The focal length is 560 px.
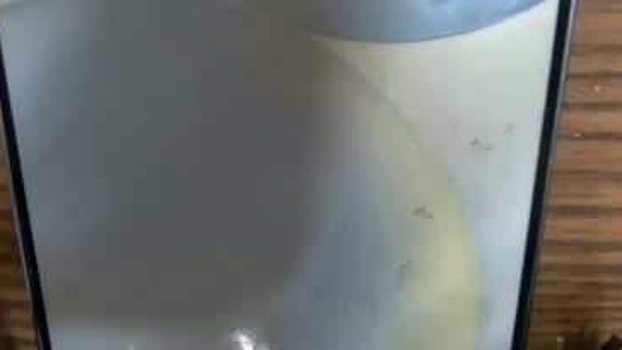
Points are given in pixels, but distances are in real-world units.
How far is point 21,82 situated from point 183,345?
50 millimetres

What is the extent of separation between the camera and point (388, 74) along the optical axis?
83mm

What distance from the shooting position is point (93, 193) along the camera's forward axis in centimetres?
8.5

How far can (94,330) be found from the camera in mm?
92

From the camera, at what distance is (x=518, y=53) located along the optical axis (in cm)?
8.3

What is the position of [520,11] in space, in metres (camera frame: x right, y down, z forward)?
(0.030, -0.023, 0.081)

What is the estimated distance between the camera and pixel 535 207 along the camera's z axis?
9.0 cm

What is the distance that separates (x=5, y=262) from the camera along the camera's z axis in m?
0.087

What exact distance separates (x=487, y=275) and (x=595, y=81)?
34 mm

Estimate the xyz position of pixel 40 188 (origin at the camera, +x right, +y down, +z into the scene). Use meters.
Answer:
(-0.042, 0.002, 0.084)

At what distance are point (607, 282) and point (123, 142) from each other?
83 mm

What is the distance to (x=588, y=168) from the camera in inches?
3.52

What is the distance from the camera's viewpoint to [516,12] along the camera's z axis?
8.1 cm

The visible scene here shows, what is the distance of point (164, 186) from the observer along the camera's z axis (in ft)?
0.281

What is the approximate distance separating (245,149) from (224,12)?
20 millimetres

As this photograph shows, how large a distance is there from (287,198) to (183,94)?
0.023 m

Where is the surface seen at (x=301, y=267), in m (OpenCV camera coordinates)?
(-0.002, 0.015, 0.091)
